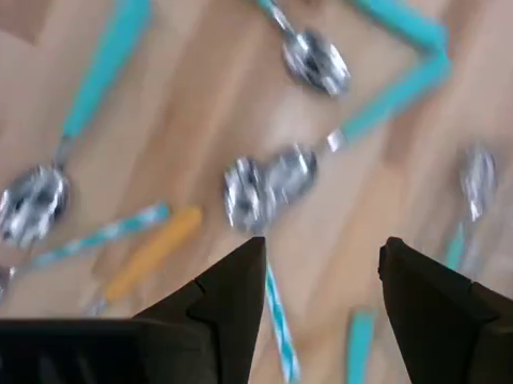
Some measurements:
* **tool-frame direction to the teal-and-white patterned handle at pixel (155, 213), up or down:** Down
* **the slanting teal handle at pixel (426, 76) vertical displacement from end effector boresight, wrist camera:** Up 0.047 metres
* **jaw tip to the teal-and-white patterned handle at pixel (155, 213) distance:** 0.191 metres
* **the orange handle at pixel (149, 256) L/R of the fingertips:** Left
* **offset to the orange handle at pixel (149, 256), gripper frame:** Left 0.119 metres, then down 0.082 metres, then forward 0.137 metres
